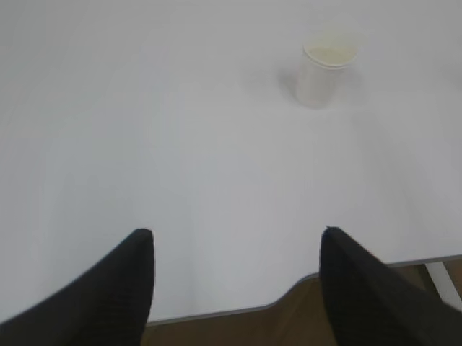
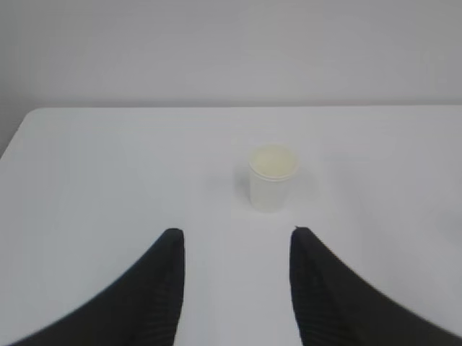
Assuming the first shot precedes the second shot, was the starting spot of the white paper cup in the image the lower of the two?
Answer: no
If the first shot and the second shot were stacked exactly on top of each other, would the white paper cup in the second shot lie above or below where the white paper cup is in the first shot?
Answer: below
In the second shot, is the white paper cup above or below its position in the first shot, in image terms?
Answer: below
